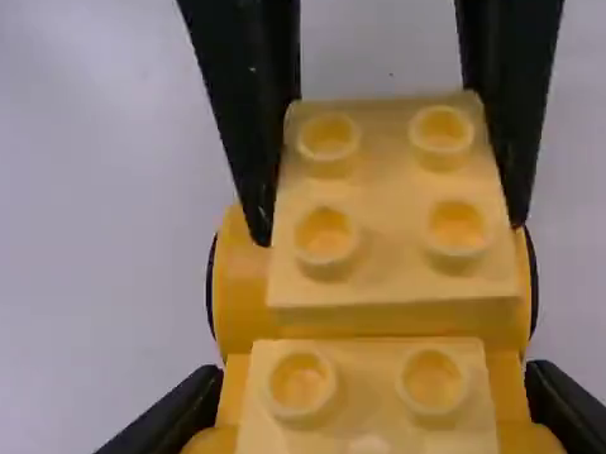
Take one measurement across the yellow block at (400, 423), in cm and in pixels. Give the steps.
Real size ≈ 3.0 cm
Opposite edges: (242, 423), (494, 423)
Size in pixels = 494 - 242 = 252 px
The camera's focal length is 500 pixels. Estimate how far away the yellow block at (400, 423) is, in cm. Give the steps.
Depth = focal length × real size / size in pixels = 500 × 3.0 / 252 = 6.0 cm
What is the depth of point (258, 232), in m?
0.075
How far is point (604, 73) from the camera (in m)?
0.157
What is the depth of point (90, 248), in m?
0.125
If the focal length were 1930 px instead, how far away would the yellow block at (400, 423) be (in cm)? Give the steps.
Depth = focal length × real size / size in pixels = 1930 × 3.0 / 252 = 23.0 cm
